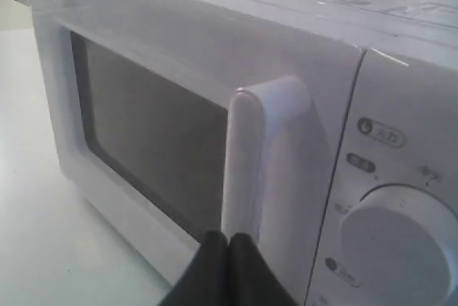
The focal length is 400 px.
Prompt: What three-part shift, in the hand's frame, reaches the microwave @ (x=307, y=114) (centimeters)?
Response: right by 3.3 cm; up by 3.0 cm; forward by 5.6 cm

